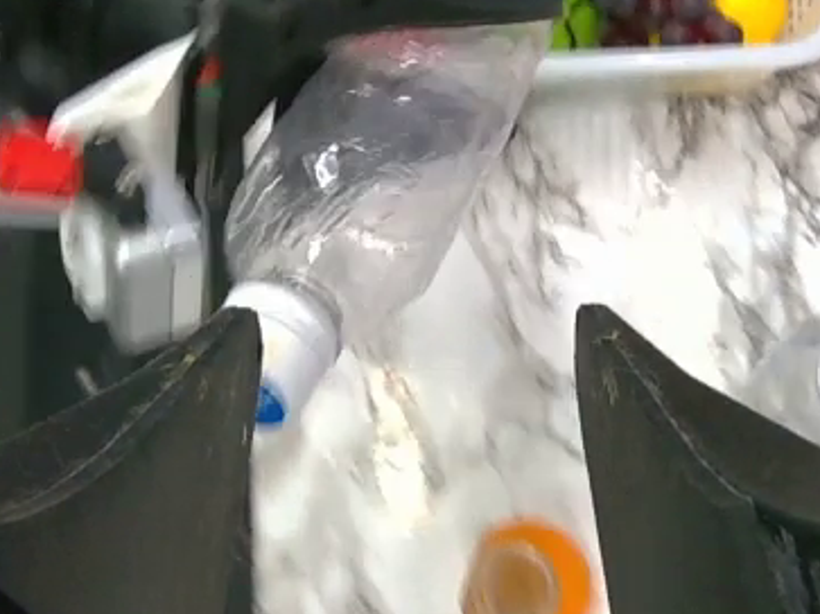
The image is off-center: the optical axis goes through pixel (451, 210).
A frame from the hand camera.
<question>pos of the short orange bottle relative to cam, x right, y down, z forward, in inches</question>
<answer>(1.6, 7.9, 18.0)</answer>
